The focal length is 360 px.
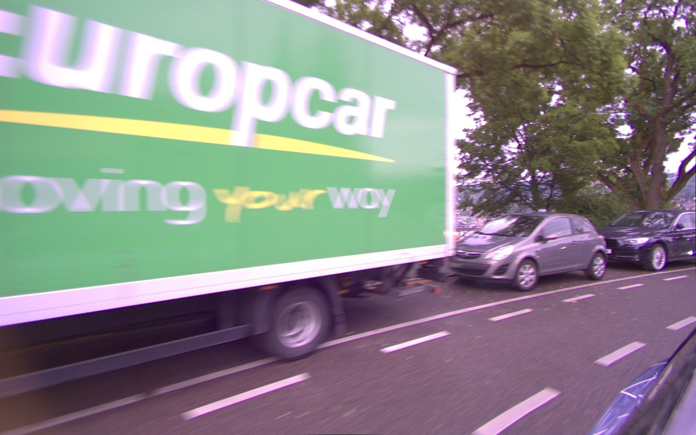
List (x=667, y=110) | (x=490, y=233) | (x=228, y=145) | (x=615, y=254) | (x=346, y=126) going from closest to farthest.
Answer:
1. (x=228, y=145)
2. (x=346, y=126)
3. (x=490, y=233)
4. (x=615, y=254)
5. (x=667, y=110)

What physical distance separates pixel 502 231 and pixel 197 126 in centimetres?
786

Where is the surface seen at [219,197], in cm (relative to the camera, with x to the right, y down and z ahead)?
(-102, -13, 295)

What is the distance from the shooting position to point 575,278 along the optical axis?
314 inches

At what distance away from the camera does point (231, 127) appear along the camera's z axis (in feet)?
9.85

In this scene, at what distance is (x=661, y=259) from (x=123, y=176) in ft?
39.2

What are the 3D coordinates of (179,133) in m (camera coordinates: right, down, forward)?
(-1.25, -0.58, 2.76)

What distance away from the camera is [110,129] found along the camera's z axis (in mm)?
2476

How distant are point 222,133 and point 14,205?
4.57 ft

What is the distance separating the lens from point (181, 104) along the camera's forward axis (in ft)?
9.02

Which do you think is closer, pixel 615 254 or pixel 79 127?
pixel 79 127

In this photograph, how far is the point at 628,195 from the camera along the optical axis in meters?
18.4

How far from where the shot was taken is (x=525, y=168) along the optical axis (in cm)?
1448

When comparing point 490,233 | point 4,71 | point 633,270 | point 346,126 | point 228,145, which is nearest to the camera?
point 4,71

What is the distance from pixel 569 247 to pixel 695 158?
58.7 feet

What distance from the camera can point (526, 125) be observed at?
14.1m

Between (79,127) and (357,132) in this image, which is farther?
(357,132)

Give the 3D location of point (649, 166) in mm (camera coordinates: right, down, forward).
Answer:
(15752, -2293, 18516)

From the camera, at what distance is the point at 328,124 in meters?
3.64

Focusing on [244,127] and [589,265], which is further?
[589,265]

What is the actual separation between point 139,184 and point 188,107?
0.67m

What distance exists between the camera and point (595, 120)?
13.1m

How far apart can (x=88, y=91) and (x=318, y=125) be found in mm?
1872
